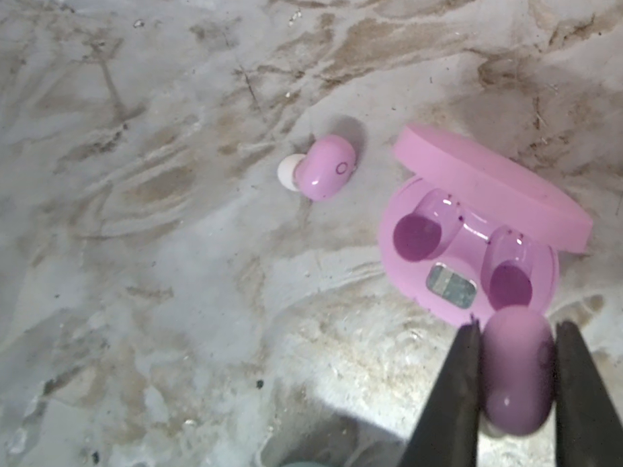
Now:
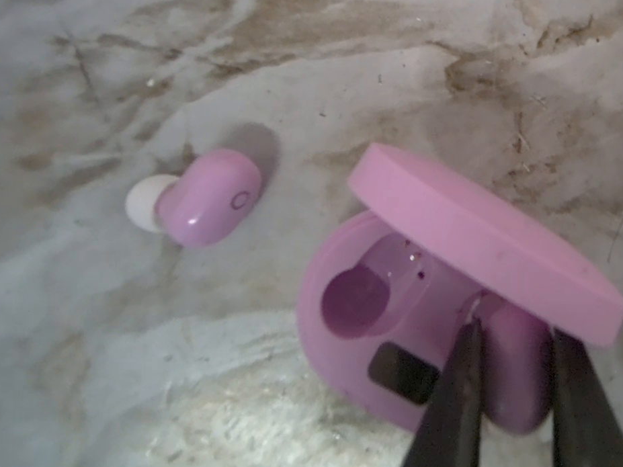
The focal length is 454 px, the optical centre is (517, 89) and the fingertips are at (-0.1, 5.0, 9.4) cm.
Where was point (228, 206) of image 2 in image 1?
[334, 172]
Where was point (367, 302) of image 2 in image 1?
[426, 238]
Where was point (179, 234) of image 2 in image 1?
[308, 192]
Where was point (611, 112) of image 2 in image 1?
[614, 92]
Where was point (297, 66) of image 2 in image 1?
[375, 75]
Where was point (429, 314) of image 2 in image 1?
[466, 245]
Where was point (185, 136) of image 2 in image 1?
[309, 128]
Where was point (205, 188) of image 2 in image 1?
[320, 160]
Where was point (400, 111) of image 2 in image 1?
[446, 103]
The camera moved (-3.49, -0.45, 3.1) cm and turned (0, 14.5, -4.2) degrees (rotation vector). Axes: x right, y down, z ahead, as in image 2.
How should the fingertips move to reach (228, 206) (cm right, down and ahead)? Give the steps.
Same point in image 1: (334, 172)
Lens distortion: small
Corrected for the turn = (334, 172) rotated by (0, -14.5, 4.2) degrees = (175, 164)
Shift in x = 175 − 228 = -53 px
Pixels from centre = 175 − 517 = -342 px
Depth = (focal length × move right − pixels from centre × move ahead) ÷ shift = (454 × (-3.49) − (-342) × 3.1) ÷ (-53) = (-1584.46 − (-1060.2)) ÷ (-53) = -524.26 ÷ (-53) = 9.9 cm
Right of the camera = (x − centre x) × depth ÷ focal length = (228 − 517) × 9.9 ÷ 454 = -6.3 cm
Down from the camera = (y − centre y) × depth ÷ focal length = (206 − 89) × 9.9 ÷ 454 = 2.6 cm
From the fingertips = (right, down, depth) − fingertips = (-6.3, 2.6, 9.9) − (-0.1, 5.0, 9.4) = (-6.2, -2.4, 0.5) cm
Would closing now pinch that exact spot? no
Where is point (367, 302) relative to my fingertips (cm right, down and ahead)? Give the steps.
Same point in image 1: (426, 238)
Lens distortion: small
Corrected for the turn = (426, 238) rotated by (0, -14.5, 4.2) degrees = (285, 240)
Shift in x = 285 − 367 = -82 px
Pixels from centre = 285 − 517 = -232 px
Depth = (focal length × move right − pixels from centre × move ahead) ÷ shift = (454 × (-3.49) − (-232) × 3.1) ÷ (-82) = (-1584.46 − (-719.2)) ÷ (-82) = -865.26 ÷ (-82) = 10.6 cm
Right of the camera ≈ -3.4 cm
Down from the camera ≈ 4.6 cm
From the fingertips = (right, down, depth) − fingertips = (-3.4, 4.6, 10.6) − (-0.1, 5.0, 9.4) = (-3.3, -0.4, 1.2) cm
Would closing now pinch that exact spot? maybe
